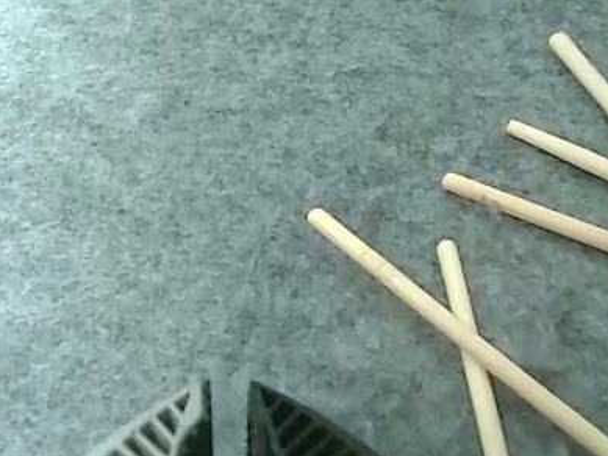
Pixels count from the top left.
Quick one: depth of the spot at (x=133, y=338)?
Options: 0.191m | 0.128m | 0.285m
0.191m
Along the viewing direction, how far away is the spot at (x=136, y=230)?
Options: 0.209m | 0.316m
0.209m
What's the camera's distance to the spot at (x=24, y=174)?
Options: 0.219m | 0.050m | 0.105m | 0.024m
0.219m
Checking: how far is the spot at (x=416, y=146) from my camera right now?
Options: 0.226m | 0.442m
0.226m
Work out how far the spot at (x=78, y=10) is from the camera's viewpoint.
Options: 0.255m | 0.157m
0.255m
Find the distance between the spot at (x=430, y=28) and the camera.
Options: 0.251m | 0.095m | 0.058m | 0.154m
0.251m
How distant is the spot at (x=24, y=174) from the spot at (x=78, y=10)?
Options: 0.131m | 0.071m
0.071m
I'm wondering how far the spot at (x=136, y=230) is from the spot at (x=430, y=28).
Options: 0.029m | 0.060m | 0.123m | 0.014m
0.123m
